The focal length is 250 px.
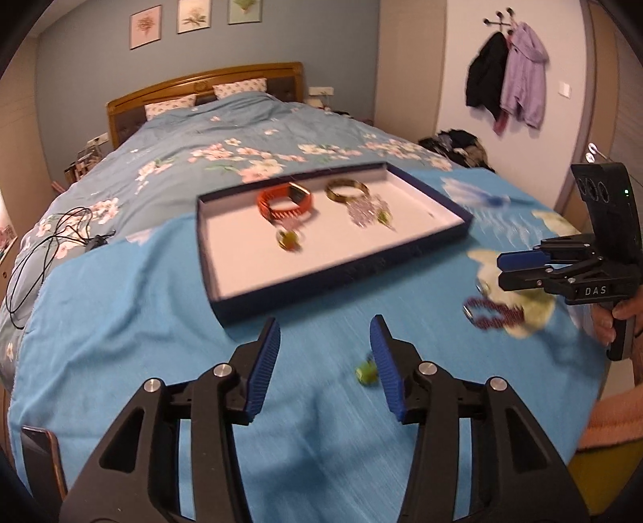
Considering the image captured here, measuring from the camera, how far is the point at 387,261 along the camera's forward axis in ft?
0.732

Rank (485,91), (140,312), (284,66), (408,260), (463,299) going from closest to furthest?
1. (140,312)
2. (463,299)
3. (408,260)
4. (485,91)
5. (284,66)

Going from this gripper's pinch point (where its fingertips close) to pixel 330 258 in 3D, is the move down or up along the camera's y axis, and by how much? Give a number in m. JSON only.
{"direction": "up", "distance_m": 0.035}

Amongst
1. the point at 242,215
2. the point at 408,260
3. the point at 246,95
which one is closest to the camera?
the point at 408,260

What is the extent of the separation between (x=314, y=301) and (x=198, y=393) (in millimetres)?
145

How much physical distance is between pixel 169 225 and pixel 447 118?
209.6 centimetres

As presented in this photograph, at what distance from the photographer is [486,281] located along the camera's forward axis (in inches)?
8.72

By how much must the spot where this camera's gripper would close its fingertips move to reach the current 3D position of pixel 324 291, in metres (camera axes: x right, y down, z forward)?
(0.000, -0.008, 0.076)

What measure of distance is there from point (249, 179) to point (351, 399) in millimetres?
492

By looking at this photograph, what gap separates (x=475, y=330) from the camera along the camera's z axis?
7.02 inches

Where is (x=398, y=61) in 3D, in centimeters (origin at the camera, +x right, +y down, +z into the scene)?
(71.6, -192.1, 175.4)

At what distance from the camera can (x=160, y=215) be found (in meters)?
0.408

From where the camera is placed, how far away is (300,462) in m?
0.107

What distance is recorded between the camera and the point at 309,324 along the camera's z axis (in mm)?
185

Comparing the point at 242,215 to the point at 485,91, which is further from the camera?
the point at 485,91

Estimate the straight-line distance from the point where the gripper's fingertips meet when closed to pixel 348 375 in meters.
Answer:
0.052

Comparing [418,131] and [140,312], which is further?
[418,131]

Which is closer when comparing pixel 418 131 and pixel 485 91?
pixel 485 91

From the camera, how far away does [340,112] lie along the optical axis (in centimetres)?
226.2

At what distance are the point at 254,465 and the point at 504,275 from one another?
0.233 metres

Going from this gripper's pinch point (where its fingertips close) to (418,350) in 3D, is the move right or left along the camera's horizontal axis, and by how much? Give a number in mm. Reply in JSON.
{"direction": "right", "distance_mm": 71}

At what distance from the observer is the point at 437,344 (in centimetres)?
17.1

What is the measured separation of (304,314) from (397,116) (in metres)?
2.511

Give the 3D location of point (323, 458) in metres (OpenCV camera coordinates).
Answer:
(0.000, 0.115, 0.109)

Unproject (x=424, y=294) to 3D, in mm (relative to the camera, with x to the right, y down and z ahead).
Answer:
(90, 32, 210)

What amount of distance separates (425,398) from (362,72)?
9.293ft

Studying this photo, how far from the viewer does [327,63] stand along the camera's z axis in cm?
186.2
